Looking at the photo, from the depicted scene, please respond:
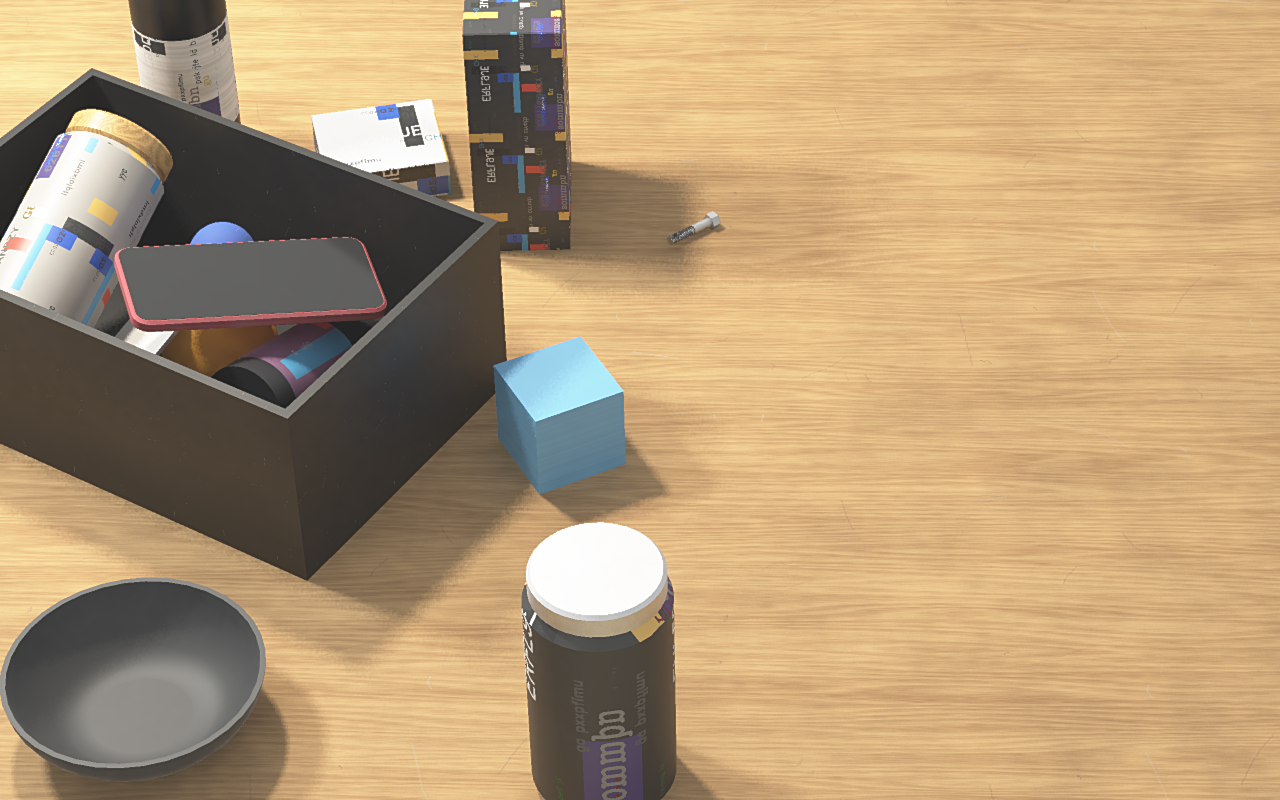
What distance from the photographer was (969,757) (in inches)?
64.59

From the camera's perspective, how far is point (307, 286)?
179.2cm

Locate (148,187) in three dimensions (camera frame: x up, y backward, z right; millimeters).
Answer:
(124, -1834, -286)

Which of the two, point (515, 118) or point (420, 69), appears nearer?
point (515, 118)

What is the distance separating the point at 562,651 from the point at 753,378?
385 mm

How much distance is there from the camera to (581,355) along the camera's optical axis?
5.928 feet

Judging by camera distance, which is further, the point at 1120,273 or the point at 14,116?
the point at 14,116

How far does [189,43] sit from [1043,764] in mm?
714

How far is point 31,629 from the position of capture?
5.484ft

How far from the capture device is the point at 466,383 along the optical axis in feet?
6.012

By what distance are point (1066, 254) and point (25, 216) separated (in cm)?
63.6

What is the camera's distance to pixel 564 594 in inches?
60.08

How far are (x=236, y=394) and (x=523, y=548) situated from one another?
191mm

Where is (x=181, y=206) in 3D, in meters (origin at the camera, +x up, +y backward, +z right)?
(0.119, -1.944, -0.283)

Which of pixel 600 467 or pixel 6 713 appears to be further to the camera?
pixel 600 467

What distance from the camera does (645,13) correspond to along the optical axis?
2170mm

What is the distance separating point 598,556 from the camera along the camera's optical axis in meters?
1.546
